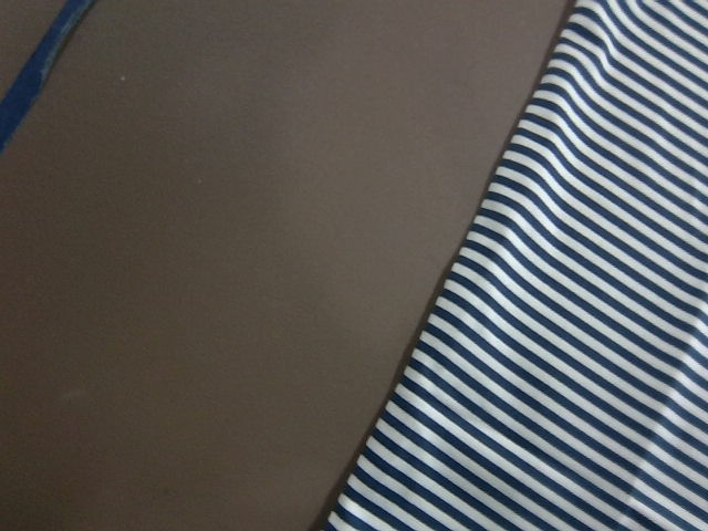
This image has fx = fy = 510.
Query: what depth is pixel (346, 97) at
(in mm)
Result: 183
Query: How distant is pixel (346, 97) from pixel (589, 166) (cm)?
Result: 9.0
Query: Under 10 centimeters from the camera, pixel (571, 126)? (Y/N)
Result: N
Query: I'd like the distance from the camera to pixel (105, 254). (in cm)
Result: 17.3
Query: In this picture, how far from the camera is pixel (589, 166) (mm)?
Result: 183
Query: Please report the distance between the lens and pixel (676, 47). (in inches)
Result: 7.5
